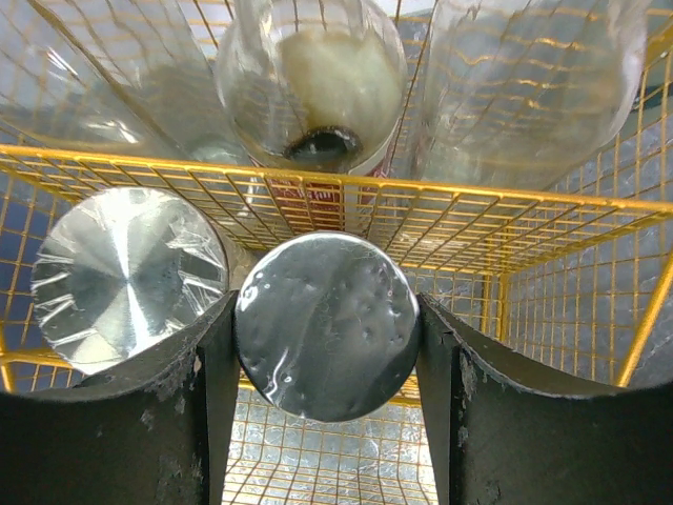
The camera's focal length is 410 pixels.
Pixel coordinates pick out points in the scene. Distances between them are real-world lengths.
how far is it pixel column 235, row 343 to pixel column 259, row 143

6.6 centimeters.

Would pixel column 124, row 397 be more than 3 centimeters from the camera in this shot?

Yes.

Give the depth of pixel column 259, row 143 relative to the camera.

13.9 centimeters.

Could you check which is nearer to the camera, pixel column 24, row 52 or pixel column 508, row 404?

Pixel column 508, row 404.

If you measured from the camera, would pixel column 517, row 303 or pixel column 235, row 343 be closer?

Pixel column 235, row 343.

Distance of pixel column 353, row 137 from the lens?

13.6 centimeters.

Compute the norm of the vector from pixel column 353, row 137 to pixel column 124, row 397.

10.2 centimeters.

